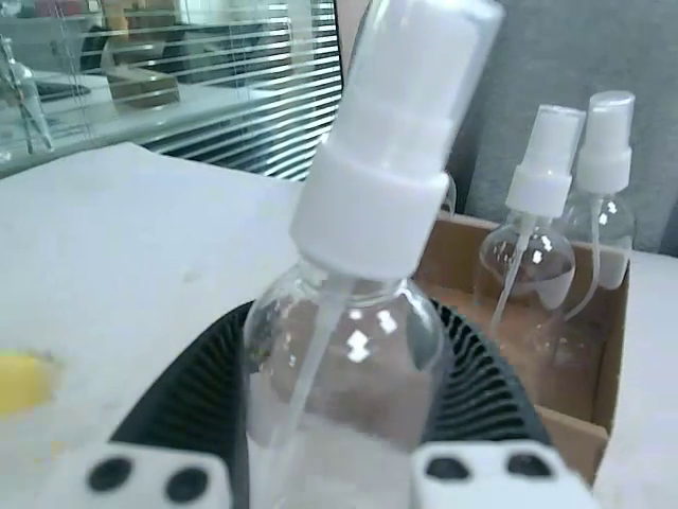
farther from camera: the spot at 285,350 or the spot at 415,89?
The spot at 285,350 is further away.

Say the depth of the bottle at pixel 344,366.
It's 9.7 cm away.

What's the additional depth of the spot at 30,223 compared with the spot at 253,395?
Estimated 42.4 cm.

What's nearer the camera in this picture, the spot at 196,438 or the spot at 612,373?
The spot at 196,438 is nearer.

Find the distance between the spot at 285,350 and the bottle at pixel 344,366.
Approximately 1.3 cm.

depth of the spot at 414,165
Roughly 8.3 cm.

How distant is the spot at 612,373 from the spot at 253,395?
Estimated: 19.9 cm.

